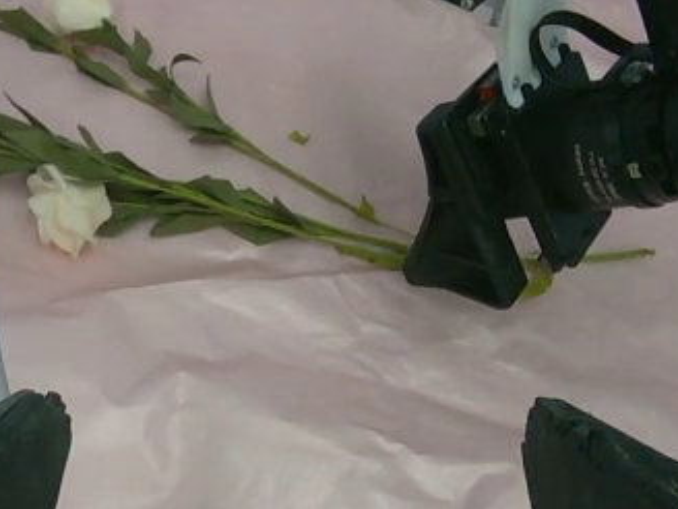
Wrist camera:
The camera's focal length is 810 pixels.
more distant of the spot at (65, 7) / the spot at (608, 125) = the spot at (65, 7)
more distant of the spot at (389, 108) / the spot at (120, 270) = the spot at (389, 108)
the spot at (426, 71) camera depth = 21.8 inches
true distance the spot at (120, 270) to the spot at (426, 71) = 10.1 inches
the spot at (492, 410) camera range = 16.8 inches
